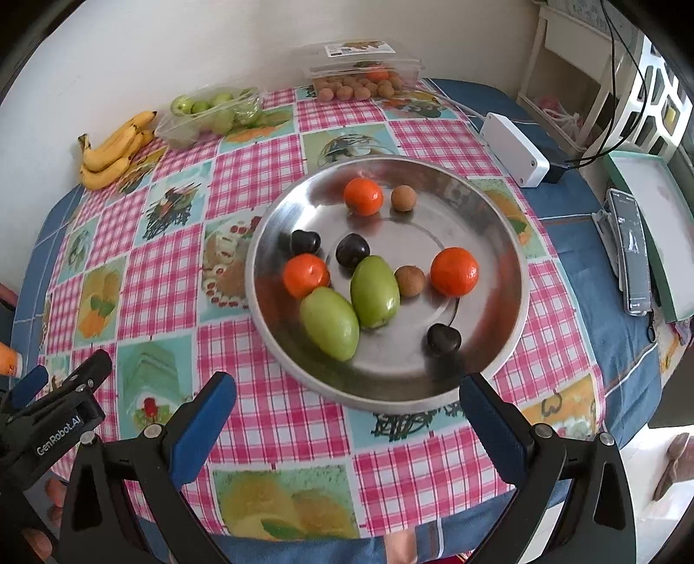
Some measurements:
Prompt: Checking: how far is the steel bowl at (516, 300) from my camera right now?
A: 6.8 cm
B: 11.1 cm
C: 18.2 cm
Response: C

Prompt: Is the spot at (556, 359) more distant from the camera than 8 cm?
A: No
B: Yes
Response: B

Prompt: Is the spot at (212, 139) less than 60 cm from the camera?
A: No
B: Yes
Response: B

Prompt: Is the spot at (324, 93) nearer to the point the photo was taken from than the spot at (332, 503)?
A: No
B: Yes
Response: A

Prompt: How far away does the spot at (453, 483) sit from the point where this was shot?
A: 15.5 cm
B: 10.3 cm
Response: A

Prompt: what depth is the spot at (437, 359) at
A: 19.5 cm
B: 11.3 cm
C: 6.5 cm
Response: A

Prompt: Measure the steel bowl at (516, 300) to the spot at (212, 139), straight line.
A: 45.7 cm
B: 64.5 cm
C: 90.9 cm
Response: A

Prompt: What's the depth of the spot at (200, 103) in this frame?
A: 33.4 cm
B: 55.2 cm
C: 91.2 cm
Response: A

